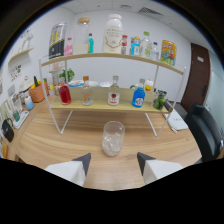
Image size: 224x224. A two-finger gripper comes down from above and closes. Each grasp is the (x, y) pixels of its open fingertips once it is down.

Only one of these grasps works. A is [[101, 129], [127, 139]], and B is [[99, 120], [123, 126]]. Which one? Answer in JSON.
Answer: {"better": "A", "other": "slips"}

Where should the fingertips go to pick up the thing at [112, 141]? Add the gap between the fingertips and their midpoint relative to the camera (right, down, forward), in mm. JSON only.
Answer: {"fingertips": [[100, 132], [127, 136]], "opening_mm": 83, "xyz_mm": [6, 68, 260]}

